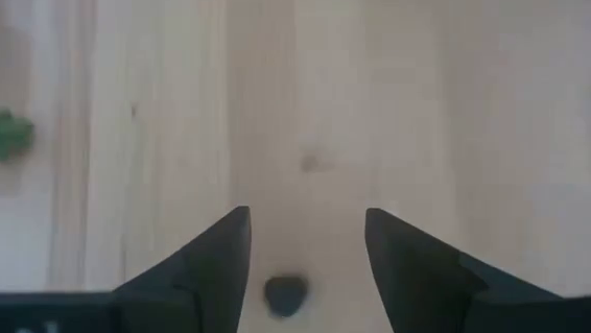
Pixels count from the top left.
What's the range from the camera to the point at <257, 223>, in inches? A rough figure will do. 9
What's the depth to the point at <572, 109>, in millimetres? 225
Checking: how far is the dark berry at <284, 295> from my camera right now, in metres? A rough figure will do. 0.20
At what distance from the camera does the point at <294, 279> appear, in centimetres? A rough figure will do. 21
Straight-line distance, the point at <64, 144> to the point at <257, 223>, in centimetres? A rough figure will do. 15
